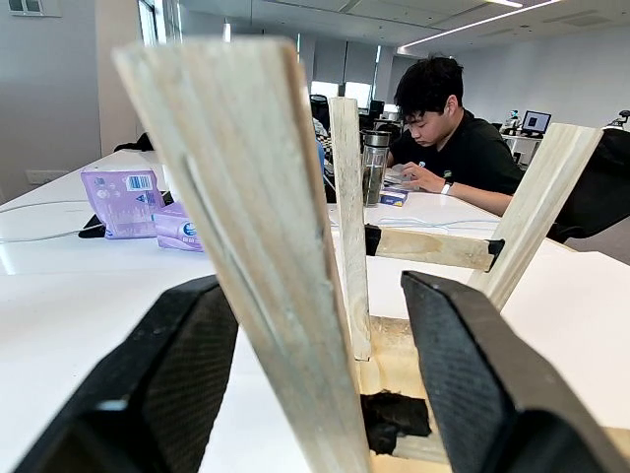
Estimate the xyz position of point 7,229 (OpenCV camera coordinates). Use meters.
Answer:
(-0.535, -0.050, 0.502)

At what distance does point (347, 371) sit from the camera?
80 millimetres

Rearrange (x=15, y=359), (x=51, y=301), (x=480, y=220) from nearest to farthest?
1. (x=15, y=359)
2. (x=51, y=301)
3. (x=480, y=220)

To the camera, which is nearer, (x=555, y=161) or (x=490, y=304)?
(x=490, y=304)

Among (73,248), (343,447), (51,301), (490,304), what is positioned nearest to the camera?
(490,304)

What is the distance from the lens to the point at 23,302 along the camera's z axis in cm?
33.9

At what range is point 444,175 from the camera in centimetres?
106.6

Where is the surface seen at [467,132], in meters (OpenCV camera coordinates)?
(0.490, -0.423, 1.005)

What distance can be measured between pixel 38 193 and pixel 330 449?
0.90m

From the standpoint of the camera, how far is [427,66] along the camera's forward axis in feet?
3.09

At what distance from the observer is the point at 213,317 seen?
0.07 metres

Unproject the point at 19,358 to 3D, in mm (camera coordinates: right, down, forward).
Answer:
(-275, 91, 267)

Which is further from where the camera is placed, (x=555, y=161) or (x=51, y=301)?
(x=51, y=301)

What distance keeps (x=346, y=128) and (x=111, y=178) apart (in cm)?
42.4

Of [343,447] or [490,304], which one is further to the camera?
[343,447]

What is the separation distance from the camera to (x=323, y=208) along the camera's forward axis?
6.3 cm

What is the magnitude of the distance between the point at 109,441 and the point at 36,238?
60.4 centimetres

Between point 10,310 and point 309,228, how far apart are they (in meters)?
0.43

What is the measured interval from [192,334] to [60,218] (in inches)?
27.08

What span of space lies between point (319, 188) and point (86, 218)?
687 millimetres

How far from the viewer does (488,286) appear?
0.774ft

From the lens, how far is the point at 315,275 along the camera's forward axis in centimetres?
6.6

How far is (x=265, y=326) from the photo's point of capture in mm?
72
